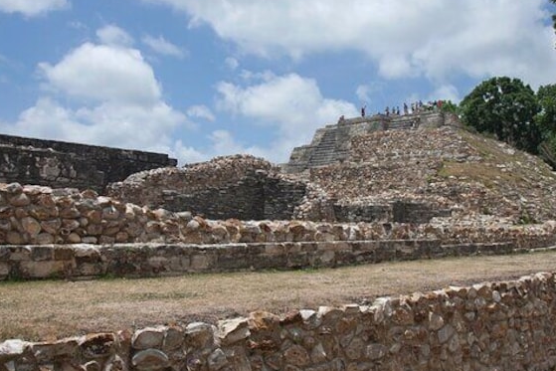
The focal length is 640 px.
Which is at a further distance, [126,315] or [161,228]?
[161,228]

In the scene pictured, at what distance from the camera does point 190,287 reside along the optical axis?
5.90 meters

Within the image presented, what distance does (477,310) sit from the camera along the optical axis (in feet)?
21.7

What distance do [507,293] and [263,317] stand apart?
4148 mm

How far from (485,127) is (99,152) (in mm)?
44605

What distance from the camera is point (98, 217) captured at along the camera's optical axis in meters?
6.54

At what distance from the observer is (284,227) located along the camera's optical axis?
340 inches

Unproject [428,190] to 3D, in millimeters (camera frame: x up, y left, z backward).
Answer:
(-196, -6020, -25498)

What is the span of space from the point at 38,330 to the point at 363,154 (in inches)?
1149

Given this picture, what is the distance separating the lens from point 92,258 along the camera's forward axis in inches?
241

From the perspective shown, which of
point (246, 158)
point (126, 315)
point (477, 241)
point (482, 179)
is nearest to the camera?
point (126, 315)

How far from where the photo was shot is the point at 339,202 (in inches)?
773

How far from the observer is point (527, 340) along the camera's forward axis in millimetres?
7753

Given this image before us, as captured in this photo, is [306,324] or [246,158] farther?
[246,158]

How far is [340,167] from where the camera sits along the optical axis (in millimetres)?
30065

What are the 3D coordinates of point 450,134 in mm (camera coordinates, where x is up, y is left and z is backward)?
(2485, -8423, -31041)

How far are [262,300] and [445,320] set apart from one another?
1923 mm

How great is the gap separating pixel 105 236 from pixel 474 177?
2165 centimetres

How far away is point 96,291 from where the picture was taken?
17.3ft

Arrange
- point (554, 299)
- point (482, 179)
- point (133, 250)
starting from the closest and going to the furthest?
point (133, 250)
point (554, 299)
point (482, 179)

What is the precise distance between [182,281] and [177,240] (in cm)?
96

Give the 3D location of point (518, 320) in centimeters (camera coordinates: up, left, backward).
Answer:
(-159, -284, -754)

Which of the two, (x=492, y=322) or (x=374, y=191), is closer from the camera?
(x=492, y=322)
